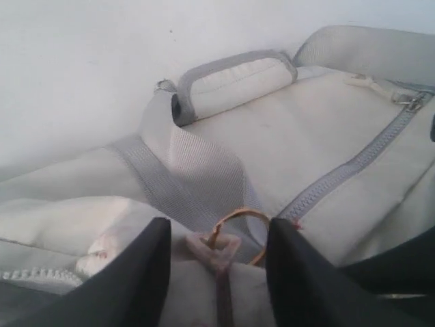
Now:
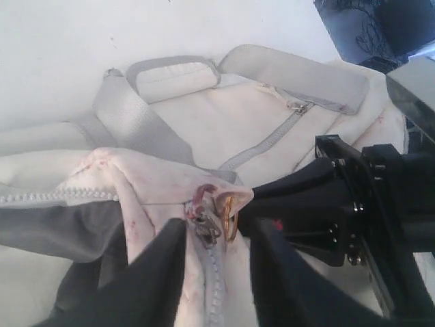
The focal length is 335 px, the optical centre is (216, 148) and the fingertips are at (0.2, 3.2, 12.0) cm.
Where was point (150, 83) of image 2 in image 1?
[208, 92]
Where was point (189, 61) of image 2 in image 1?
[256, 59]
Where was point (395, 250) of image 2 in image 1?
out of view
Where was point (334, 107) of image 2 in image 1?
out of view
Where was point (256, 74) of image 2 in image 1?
[345, 63]
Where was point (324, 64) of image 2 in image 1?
out of view
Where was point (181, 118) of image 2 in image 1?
[248, 130]
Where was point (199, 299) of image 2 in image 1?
out of view
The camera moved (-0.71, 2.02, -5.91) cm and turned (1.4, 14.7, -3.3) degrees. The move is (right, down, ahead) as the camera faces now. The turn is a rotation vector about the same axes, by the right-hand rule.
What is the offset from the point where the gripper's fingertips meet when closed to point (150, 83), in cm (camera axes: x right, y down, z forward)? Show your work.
Match in image 1: (208, 92)
Lens distortion: small
Corrected for the turn = (208, 92) rotated by (-1.4, -14.7, 3.3) degrees = (123, 95)
Disparity in x = 123 - 150 = -27 px
Pixels from centre = 123 - 216 = -93 px
Depth = (focal length * move right - pixels from centre * move ahead) / disparity = (335 * (-0.71) - (-93) * (-5.91)) / (-27) = (-237.85 - 549.63) / (-27) = -787.48 / (-27) = 29.2 cm
Right of the camera = (x - centre x) * depth / focal length = (150 - 216) * 29.2 / 335 = -5.8 cm
Down from the camera = (y - centre y) * depth / focal length = (83 - 148) * 29.2 / 335 = -5.7 cm
Offset = (right, down, depth) - fingertips = (-5.8, -5.7, 29.2) - (0.2, 3.2, 12.0) = (-6.0, -8.9, 17.2) cm
Between the fingers? no
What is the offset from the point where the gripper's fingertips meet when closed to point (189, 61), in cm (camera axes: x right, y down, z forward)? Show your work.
Match in image 1: (256, 59)
Lens distortion: small
Corrected for the turn = (256, 59) rotated by (-1.4, -14.7, 3.3) degrees = (174, 68)
Disparity in x = 174 - 189 = -15 px
Pixels from centre = 174 - 216 = -42 px
Depth = (focal length * move right - pixels from centre * move ahead) / disparity = (335 * (-0.71) - (-42) * (-5.91)) / (-15) = (-237.85 - 248.22) / (-15) = -486.07 / (-15) = 32.4 cm
Right of the camera = (x - centre x) * depth / focal length = (189 - 216) * 32.4 / 335 = -2.6 cm
Down from the camera = (y - centre y) * depth / focal length = (61 - 148) * 32.4 / 335 = -8.4 cm
Offset = (right, down, depth) - fingertips = (-2.6, -8.4, 32.4) - (0.2, 3.2, 12.0) = (-2.8, -11.6, 20.4) cm
Between the fingers? no
